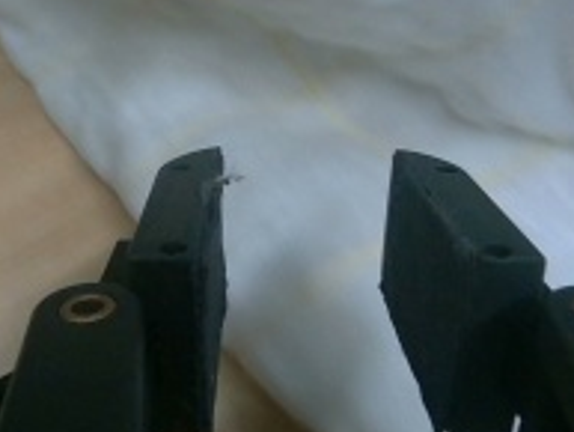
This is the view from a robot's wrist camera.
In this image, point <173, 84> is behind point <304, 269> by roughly 0.024 m.
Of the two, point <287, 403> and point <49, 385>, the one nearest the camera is point <49, 385>.
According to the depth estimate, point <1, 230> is 0.139 m from the camera.
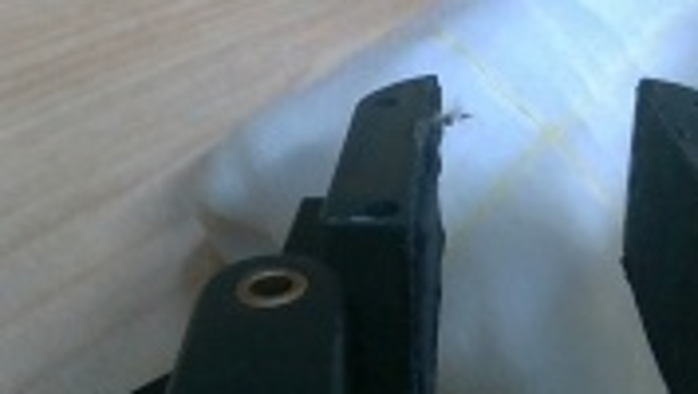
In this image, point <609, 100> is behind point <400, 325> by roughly 0.035 m.
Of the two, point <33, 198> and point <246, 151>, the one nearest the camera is point <246, 151>.
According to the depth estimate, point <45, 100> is 0.138 m from the camera.
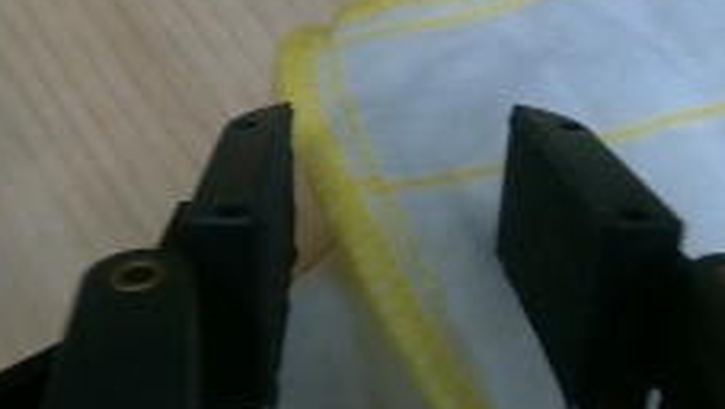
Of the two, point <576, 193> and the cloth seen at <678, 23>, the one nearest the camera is point <576, 193>.
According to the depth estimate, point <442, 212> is 0.113 m from the camera.
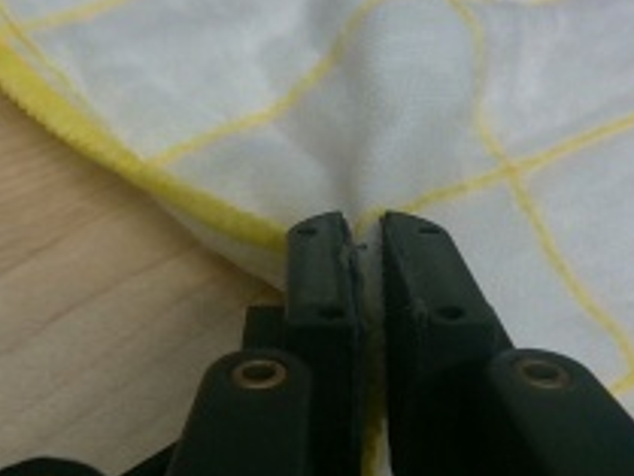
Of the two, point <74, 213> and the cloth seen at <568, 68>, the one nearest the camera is point <74, 213>.
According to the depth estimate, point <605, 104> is 0.154 m from the camera.
